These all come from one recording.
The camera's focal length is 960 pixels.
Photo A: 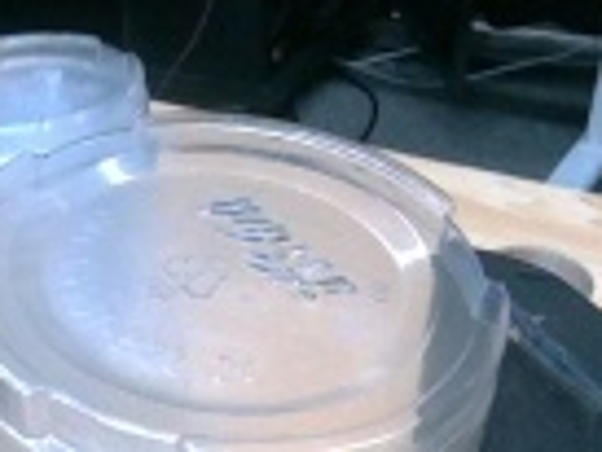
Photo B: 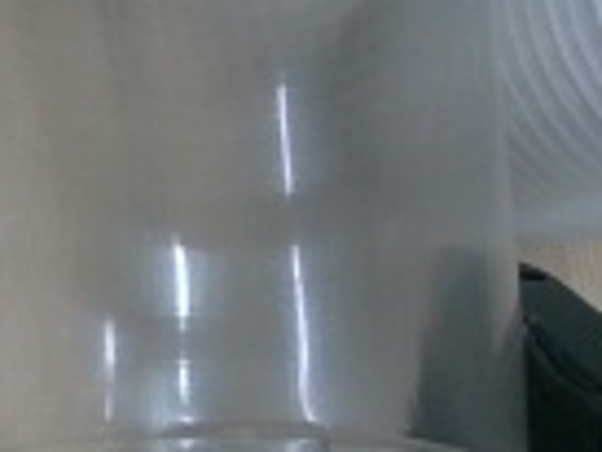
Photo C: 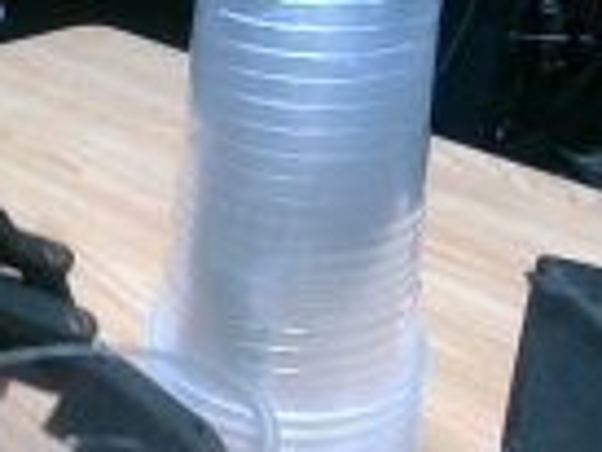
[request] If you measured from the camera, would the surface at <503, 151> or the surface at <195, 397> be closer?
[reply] surface at <195, 397>
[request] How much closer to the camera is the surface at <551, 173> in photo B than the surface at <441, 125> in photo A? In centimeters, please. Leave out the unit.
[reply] 183.1
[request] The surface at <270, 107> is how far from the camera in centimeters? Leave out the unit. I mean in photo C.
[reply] 19.2
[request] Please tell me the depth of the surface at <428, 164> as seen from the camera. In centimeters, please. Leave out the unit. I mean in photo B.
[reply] 8.0
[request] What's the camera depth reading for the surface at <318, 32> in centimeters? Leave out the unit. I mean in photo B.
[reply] 7.6
